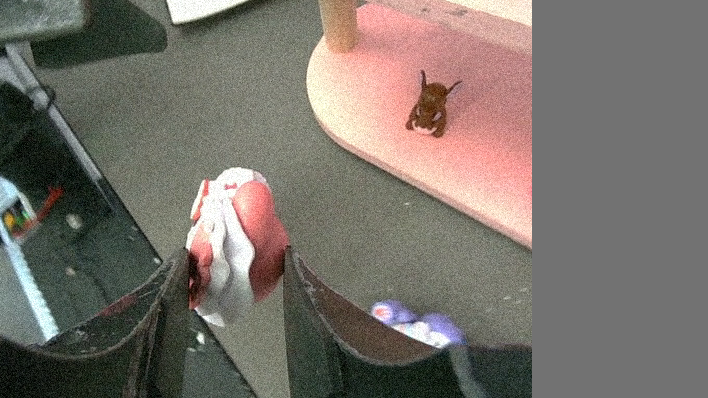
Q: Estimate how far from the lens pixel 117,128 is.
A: 0.461 m
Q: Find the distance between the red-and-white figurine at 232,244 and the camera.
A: 0.133 m
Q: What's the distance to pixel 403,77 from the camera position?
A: 0.357 m
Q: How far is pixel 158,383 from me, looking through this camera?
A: 0.079 m
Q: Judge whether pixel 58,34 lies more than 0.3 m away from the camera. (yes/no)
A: No
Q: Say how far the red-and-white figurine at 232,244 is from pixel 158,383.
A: 0.059 m
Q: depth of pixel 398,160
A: 0.329 m
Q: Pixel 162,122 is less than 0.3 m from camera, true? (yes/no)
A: No
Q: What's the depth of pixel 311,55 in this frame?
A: 0.429 m
